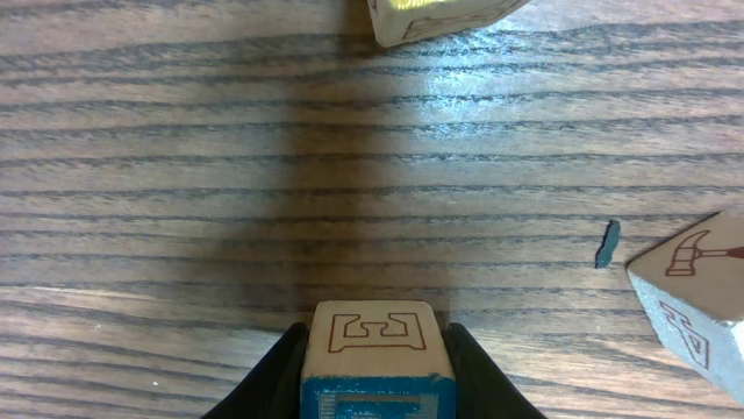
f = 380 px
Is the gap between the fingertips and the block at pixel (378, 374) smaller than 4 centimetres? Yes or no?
yes

